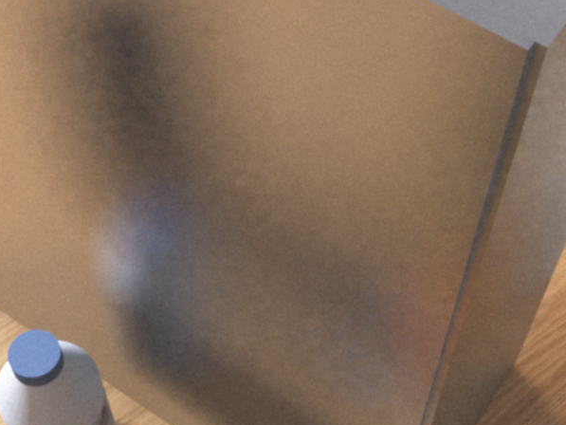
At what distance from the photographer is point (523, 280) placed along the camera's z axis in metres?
0.57

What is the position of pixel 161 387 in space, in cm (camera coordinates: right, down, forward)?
(-7.9, 11.4, 74.4)

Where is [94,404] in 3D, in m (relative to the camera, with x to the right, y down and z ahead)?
(-0.114, 0.116, 0.687)

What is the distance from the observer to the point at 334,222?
1.458ft

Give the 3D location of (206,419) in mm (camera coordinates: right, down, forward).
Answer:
(-50, 134, 737)

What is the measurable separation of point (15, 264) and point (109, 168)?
8.94 inches

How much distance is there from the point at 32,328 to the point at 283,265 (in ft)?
1.25

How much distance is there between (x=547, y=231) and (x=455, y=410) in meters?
0.12

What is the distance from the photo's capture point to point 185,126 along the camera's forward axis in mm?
461

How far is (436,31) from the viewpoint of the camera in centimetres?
32.6

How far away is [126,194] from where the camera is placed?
547 millimetres

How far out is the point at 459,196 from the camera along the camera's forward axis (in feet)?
1.25

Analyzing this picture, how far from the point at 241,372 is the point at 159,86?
0.757 feet

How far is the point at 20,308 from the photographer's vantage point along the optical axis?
0.81 metres

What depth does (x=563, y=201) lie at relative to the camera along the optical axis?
0.55 metres

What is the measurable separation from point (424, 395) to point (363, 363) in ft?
0.11

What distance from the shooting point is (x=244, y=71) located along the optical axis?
40.4cm
